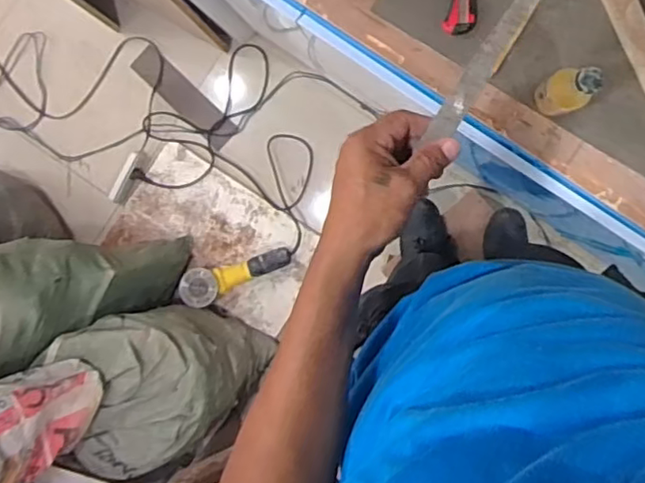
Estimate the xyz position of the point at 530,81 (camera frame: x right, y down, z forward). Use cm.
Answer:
(31.3, -23.9, 87.6)

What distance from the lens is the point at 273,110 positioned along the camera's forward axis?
1.75 meters

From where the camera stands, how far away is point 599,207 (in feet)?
2.98

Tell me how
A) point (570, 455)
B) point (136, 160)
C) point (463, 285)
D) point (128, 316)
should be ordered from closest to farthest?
point (570, 455) → point (463, 285) → point (128, 316) → point (136, 160)

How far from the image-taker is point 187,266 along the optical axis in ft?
5.85

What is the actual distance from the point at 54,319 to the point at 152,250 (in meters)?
0.31

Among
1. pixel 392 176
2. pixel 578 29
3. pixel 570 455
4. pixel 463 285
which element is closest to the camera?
pixel 570 455

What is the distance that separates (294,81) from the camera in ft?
5.70

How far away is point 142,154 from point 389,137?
1.42m

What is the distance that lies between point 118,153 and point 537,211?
1209 millimetres

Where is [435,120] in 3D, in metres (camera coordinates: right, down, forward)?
(0.092, -0.098, 0.485)

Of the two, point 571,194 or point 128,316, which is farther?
point 128,316

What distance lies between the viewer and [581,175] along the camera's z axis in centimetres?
89.5

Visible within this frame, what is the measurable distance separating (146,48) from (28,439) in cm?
104.7

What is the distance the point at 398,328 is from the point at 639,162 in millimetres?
556

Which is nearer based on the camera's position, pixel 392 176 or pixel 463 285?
pixel 392 176

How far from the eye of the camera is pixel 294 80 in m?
1.74

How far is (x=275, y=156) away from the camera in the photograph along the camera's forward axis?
1763 mm

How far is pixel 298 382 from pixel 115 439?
1.11 metres

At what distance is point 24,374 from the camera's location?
4.534 ft

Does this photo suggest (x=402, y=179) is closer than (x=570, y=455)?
No

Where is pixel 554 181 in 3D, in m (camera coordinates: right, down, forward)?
(0.367, -0.095, 0.940)

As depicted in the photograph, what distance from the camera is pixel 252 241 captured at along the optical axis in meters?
1.78
